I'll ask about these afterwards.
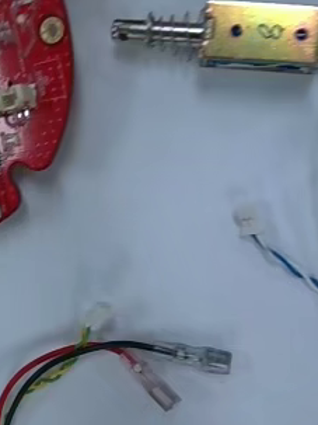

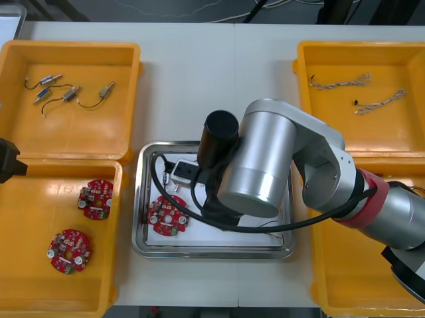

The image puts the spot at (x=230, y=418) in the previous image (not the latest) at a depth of 6.5 in.
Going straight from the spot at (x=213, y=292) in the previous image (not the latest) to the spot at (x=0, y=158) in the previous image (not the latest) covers 2.8 in.
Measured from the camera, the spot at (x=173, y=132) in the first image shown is 6.1 in away.
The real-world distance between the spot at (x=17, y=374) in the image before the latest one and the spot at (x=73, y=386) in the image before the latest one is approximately 0.7 in.
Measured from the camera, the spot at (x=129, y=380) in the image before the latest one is 6.5 in away.
